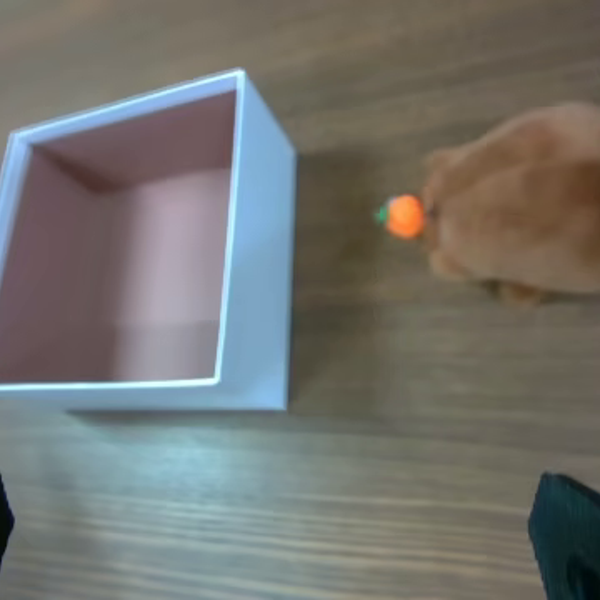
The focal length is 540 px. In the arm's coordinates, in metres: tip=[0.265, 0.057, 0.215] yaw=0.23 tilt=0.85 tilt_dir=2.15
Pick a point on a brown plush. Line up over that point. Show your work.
Brown plush: pixel (530, 200)
Spot straight below the gripper: (424, 498)
Gap right in the picture ~ 0.067 m
Gap up in the picture ~ 0.124 m
Picture right, in the arm's axes = (cos(yaw), sin(yaw)) = (cos(0.23), sin(0.23)) = (0.974, 0.228)
Picture up, in the arm's axes = (-sin(yaw), cos(yaw)) = (-0.228, 0.974)
Move = gap right * picture right + gap up * picture up = 0.067 * (0.974, 0.228) + 0.124 * (-0.228, 0.974) = (0.037, 0.136) m
Goal = tip + move = (0.265, 0.057) + (0.037, 0.136) = (0.302, 0.193) m
Length of the move = sqrt(0.037**2 + 0.136**2) = 0.141 m
Lined up to begin with (within 0.02 m)? 0.141 >= 0.02, so no
